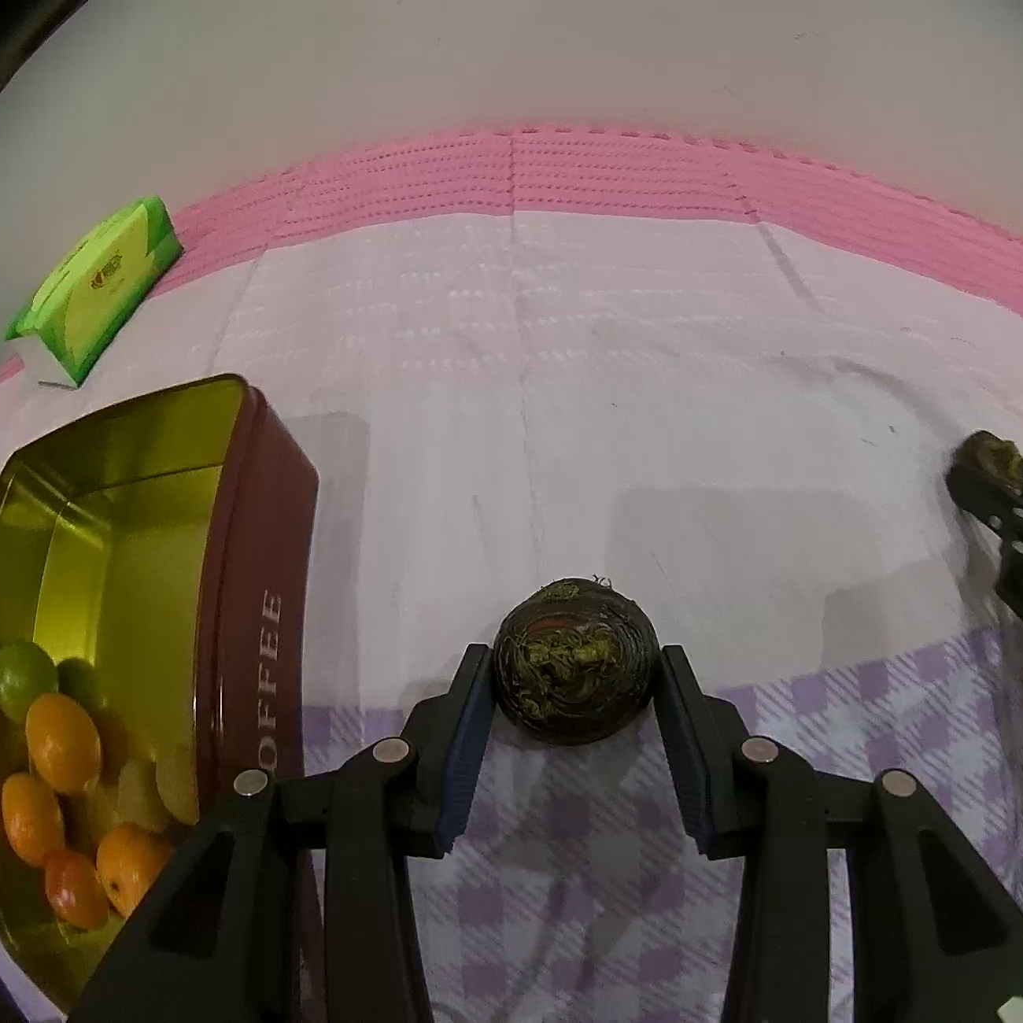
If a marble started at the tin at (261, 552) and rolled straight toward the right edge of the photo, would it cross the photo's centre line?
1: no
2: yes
2
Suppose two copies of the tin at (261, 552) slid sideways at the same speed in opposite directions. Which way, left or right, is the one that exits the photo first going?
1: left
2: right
1
